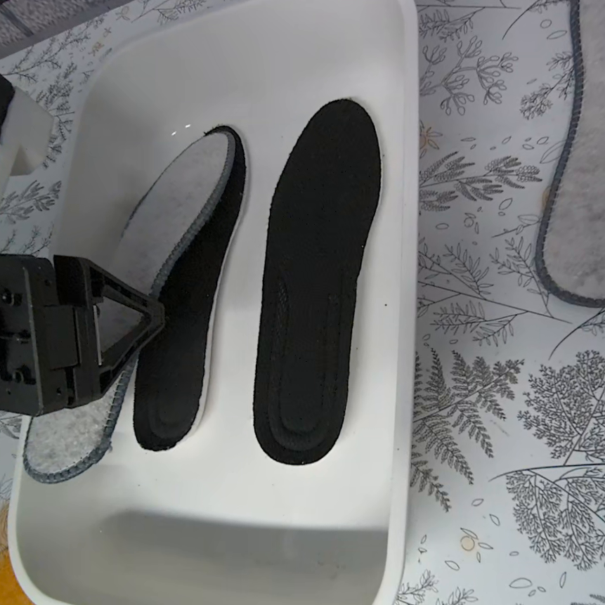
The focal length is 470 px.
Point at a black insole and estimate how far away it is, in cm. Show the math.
Position in the image: (326, 198)
Edges: (283, 462), (341, 99)
Span in the image = sqrt((341 - 283)^2 + (462 - 99)^2) = 368 px
Real span: about 23.6 cm
Distance = focal length * real span / span in the image = 470 * 23.6 / 368 = 30.1 cm
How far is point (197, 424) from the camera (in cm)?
32.4
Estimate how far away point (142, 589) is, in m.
0.284
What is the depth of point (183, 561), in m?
0.314
